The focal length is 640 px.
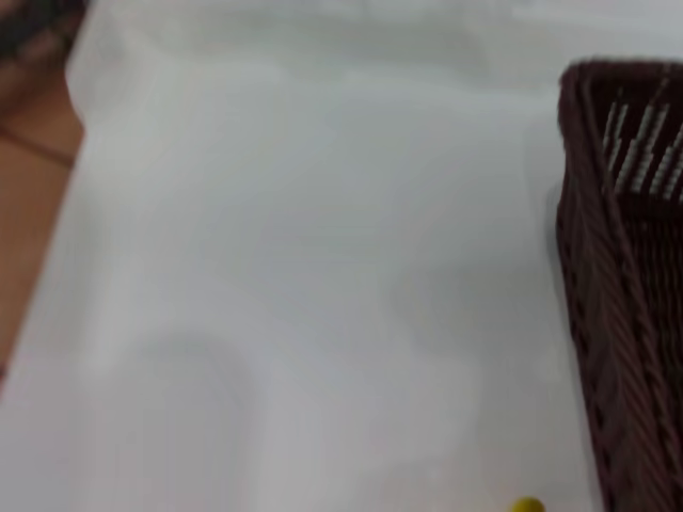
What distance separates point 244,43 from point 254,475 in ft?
1.157

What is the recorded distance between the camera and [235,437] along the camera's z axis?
350mm

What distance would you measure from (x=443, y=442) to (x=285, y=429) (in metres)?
0.087

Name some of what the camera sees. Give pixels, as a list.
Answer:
- basket (619, 268)
- banana (525, 505)

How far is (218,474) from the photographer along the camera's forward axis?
1.130 feet

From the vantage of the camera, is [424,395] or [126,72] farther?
[126,72]

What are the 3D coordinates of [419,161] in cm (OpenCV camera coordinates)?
(5.4, -7.3, 49.0)

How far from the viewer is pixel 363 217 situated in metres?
0.441

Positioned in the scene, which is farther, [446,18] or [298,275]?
[446,18]

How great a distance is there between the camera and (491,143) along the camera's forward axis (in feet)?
1.676

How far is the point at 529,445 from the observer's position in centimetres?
36.7

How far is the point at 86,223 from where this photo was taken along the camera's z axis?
425 mm

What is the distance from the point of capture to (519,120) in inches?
20.88

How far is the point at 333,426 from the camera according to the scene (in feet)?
1.160

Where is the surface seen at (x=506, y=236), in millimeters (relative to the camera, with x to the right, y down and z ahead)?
(108, -15, 443)

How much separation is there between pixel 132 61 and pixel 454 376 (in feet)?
1.143

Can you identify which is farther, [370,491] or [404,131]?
[404,131]

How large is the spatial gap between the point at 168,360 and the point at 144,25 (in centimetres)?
30.1
